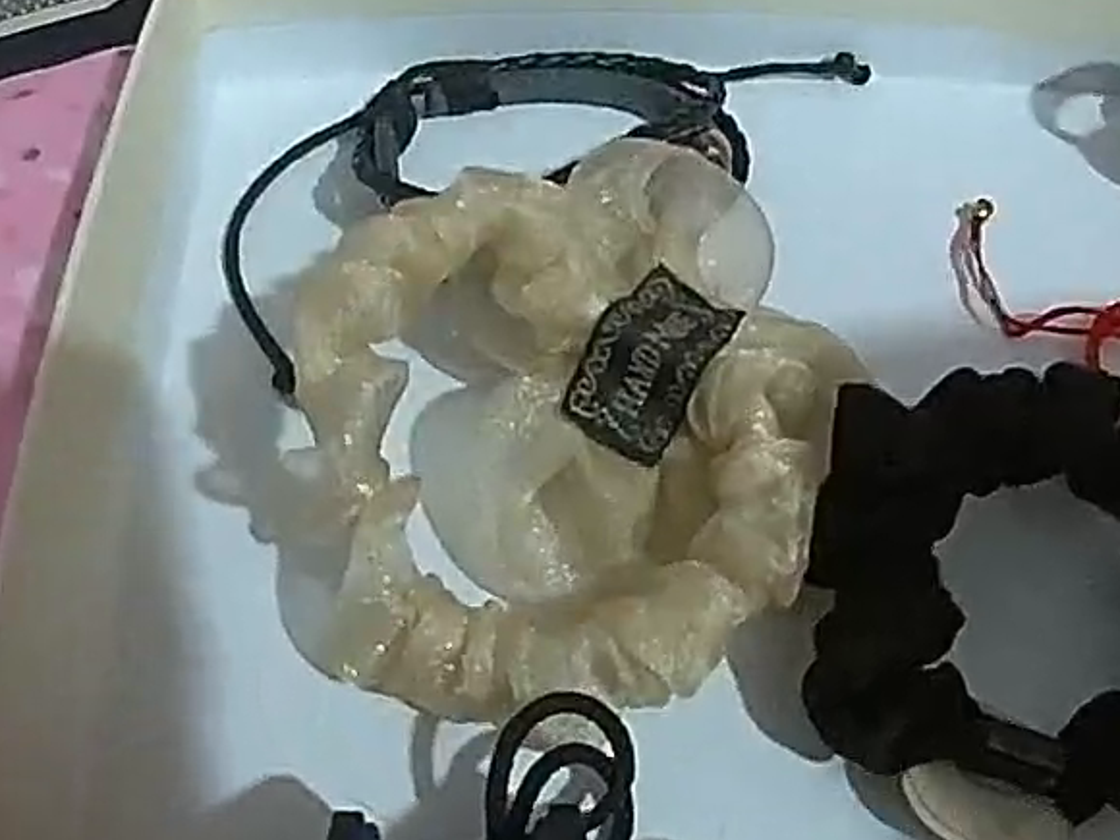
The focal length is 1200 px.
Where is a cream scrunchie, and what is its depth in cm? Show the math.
Position in the image: (671, 551)
Edge pixels: (549, 183), (620, 705)
Apparent span = √((620 - 549)² + (705 - 183)²) = 527 px
True span ≈ 6.5 cm
Depth = focal length × true span / apparent span = 1200 × 6.5 / 527 = 14.8 cm
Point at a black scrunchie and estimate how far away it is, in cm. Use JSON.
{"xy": [887, 698], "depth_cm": 13.0}
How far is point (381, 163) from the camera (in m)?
0.189
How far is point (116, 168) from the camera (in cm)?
15.6
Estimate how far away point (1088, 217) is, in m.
0.191
